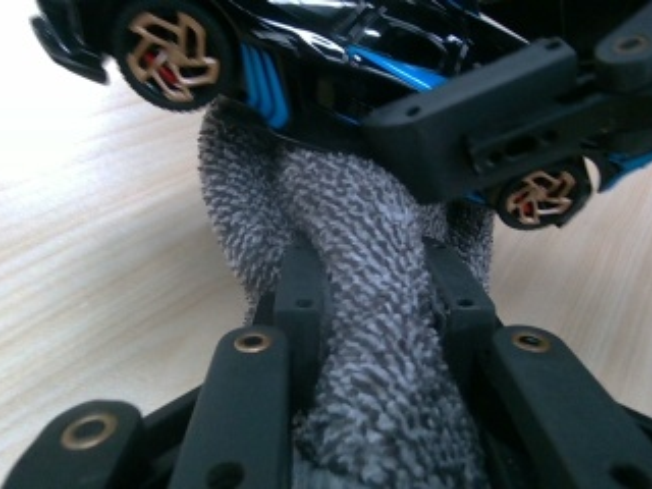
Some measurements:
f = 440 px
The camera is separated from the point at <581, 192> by 10.9 cm.
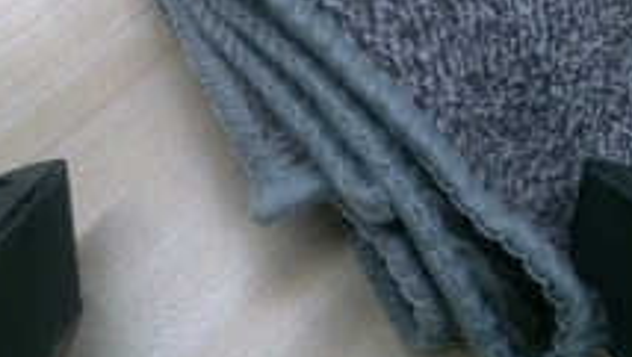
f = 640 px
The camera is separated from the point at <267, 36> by 9.8 cm.
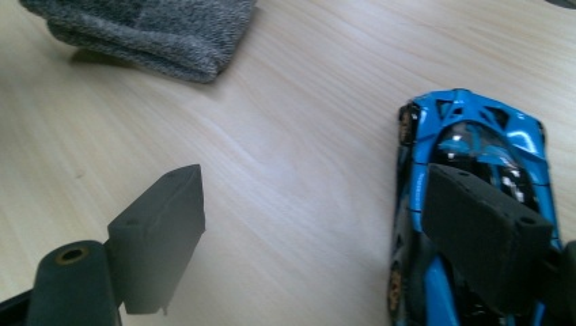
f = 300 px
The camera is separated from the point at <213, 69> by 19.7 cm.
